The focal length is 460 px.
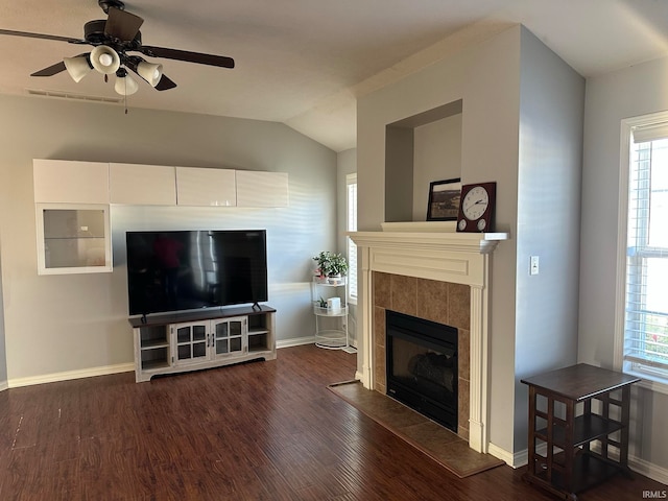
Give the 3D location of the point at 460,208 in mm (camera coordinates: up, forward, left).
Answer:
(289, 3146, -868)

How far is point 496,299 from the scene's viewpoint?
9.70 feet

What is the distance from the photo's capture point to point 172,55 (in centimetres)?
248

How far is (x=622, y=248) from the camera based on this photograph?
9.50 feet

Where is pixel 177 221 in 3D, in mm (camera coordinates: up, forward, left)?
(313, 5012, 1700)

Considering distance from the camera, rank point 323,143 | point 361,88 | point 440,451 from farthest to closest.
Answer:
point 323,143 > point 361,88 > point 440,451

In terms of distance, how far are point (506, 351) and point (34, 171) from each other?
4213 millimetres

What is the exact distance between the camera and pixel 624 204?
287cm

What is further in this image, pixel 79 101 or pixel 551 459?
pixel 79 101

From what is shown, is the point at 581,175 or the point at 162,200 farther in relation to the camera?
the point at 162,200

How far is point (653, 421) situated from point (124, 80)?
3.71m

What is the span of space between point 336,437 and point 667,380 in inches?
83.8

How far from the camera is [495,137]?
115 inches

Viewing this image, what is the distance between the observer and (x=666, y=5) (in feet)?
7.63

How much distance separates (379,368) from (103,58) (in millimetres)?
3133

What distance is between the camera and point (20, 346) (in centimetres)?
442

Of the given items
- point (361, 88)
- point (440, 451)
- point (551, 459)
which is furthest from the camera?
point (361, 88)

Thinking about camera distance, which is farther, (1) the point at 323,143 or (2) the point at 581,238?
(1) the point at 323,143

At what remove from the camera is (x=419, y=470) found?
287cm

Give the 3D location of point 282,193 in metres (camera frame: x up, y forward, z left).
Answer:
(0.66, 5.31, 0.60)

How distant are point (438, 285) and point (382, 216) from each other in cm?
88

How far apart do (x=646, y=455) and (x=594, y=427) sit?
0.39m

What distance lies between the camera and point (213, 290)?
4.95 meters
